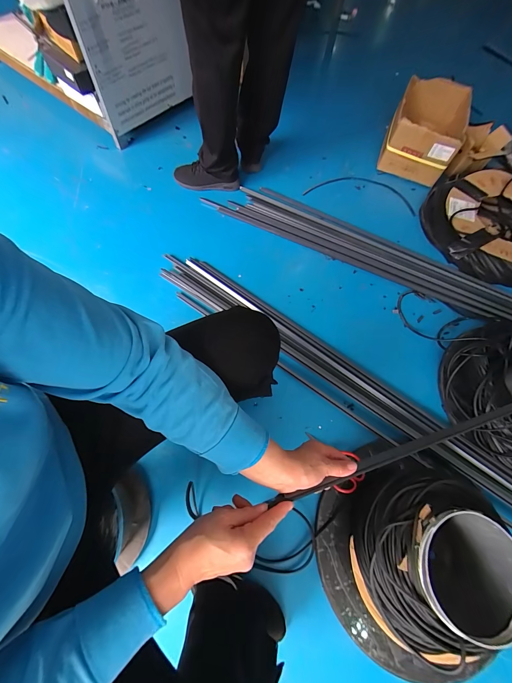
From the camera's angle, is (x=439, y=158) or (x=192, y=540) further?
(x=439, y=158)

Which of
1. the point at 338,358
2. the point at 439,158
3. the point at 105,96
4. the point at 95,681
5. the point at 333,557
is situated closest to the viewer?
the point at 95,681

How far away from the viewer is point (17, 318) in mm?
195

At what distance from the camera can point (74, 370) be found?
0.25 meters

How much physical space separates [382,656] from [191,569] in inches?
24.76

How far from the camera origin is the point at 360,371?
87.6 centimetres

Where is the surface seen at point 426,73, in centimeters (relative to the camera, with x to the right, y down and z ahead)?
(91.7, -144.2, 153.6)

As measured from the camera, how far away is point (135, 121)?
44.91 inches

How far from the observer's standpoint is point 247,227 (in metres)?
1.07

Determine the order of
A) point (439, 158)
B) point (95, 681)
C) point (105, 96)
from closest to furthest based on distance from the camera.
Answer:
point (95, 681) → point (105, 96) → point (439, 158)

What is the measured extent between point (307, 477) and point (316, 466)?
0.02 m

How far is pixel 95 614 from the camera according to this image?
10.51 inches

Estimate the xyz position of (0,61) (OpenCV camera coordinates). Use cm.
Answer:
(-106.4, -116.8, 119.3)

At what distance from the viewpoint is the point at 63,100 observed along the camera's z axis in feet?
3.75

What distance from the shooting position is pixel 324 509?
70.6cm

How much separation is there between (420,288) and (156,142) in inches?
47.50

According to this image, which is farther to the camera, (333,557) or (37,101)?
(37,101)

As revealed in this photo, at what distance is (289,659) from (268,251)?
1.10m

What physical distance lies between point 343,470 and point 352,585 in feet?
1.51

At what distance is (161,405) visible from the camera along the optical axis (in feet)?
1.06

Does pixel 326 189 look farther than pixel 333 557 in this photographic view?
Yes

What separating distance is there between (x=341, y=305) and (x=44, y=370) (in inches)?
34.90

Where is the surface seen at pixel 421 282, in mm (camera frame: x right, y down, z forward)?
(590, -209, 1022)
